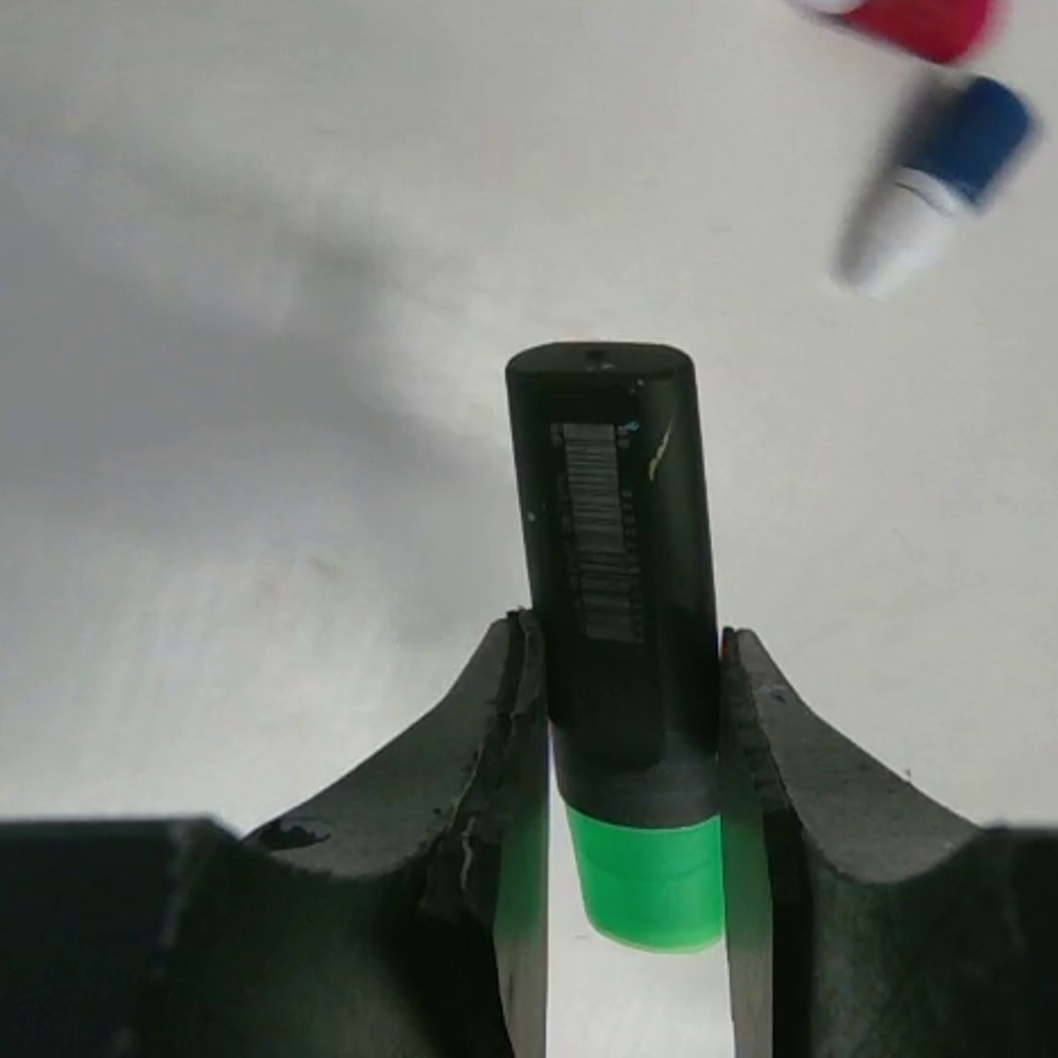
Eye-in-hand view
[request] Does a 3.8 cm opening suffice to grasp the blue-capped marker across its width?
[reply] Yes
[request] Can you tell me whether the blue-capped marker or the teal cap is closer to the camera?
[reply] teal cap
